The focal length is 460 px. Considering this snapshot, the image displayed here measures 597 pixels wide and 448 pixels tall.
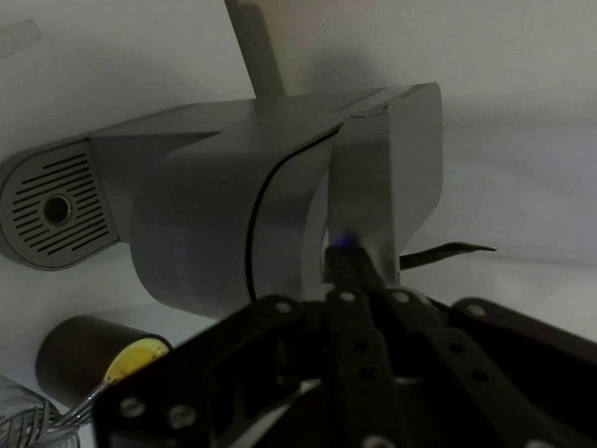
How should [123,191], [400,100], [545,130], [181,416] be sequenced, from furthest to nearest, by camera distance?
[545,130] > [123,191] > [400,100] > [181,416]

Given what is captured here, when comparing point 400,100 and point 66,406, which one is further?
point 66,406

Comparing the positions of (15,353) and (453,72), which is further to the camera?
(453,72)

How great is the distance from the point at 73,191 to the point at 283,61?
0.532 m

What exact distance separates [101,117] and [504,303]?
769 millimetres

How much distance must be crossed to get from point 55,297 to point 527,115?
659mm

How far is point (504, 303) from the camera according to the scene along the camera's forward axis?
34.54 inches

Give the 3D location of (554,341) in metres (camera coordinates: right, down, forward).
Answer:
(0.060, 0.027, 0.111)

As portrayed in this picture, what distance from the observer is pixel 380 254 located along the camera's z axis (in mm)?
176

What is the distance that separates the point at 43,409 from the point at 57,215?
0.620 ft

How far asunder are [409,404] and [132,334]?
36.2 centimetres

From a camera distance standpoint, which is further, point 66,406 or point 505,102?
point 505,102

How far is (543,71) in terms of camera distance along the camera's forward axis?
0.642 metres

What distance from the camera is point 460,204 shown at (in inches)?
31.93

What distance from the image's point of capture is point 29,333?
1.331 ft

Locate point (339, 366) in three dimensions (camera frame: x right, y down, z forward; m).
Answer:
(0.008, 0.028, 0.092)

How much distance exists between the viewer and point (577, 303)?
0.807 meters

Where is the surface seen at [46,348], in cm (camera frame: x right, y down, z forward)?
(-23.4, 11.6, 41.1)

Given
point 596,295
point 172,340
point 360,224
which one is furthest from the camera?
point 596,295

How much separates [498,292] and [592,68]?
0.418 m

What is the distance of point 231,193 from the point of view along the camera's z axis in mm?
229

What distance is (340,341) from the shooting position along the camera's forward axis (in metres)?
0.100

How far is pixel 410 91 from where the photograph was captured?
0.353 meters
